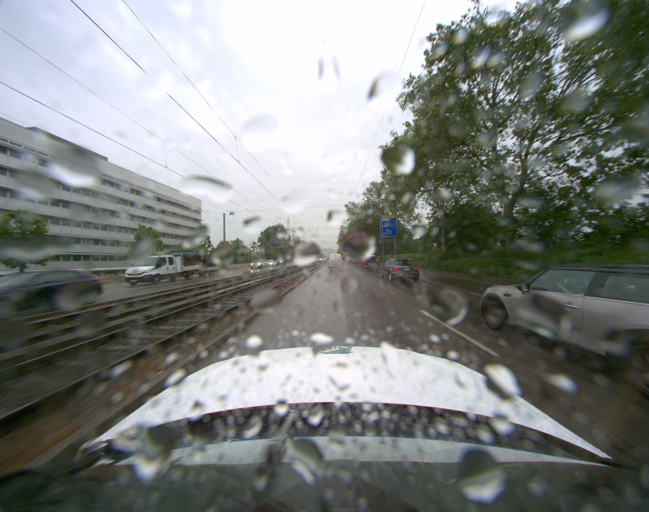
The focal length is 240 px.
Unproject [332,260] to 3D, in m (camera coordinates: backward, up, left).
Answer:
(-25.56, -0.61, -0.41)

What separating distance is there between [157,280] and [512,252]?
2445cm

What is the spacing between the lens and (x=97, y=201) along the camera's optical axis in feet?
176

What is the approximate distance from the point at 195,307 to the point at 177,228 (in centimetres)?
8438

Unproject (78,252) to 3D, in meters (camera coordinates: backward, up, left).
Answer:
(-49.54, 0.35, 51.04)

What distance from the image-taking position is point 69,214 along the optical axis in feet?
157

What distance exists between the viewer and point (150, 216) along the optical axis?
6793 centimetres

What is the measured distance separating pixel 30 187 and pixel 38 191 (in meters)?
1.19

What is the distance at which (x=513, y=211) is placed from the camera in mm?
13900

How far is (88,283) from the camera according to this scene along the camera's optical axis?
32.6 feet

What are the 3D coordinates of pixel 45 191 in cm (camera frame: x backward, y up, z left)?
(-4435, 1146, 5179)

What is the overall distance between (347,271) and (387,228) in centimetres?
1770

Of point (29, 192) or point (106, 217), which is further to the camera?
point (106, 217)

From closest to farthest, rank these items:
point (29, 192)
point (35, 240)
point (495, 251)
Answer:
point (495, 251) → point (35, 240) → point (29, 192)

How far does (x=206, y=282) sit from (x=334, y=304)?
12916mm

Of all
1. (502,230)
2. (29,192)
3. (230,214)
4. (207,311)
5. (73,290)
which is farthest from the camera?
(29,192)

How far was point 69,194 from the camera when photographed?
48176 millimetres

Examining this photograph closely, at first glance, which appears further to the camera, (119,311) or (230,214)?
(230,214)

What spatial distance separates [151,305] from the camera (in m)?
8.34

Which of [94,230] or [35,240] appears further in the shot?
[94,230]

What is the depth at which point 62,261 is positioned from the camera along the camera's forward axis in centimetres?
4656

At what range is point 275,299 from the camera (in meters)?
8.17

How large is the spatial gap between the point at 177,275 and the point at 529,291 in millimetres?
22977
